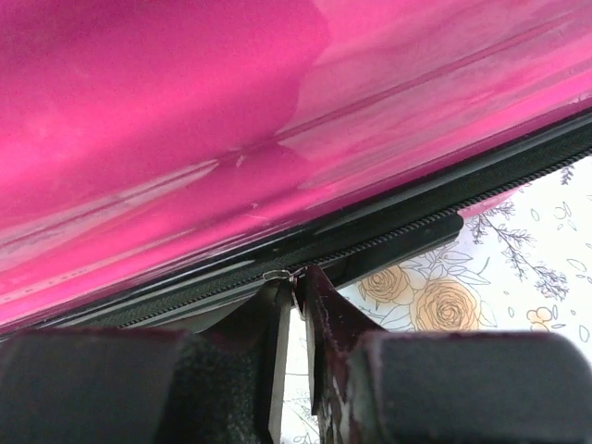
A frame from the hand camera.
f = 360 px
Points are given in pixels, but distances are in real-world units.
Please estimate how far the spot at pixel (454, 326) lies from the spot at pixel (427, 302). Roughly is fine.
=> The spot at pixel (427, 302) lies at a distance from the spot at pixel (454, 326) of about 0.02 m.
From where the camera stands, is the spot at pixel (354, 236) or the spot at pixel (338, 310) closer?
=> Comparing the spot at pixel (354, 236) with the spot at pixel (338, 310), the nearer to the camera is the spot at pixel (338, 310).
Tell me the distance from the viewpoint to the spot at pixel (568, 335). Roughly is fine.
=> Along the camera's viewing axis, the spot at pixel (568, 335) is 0.20 m out.
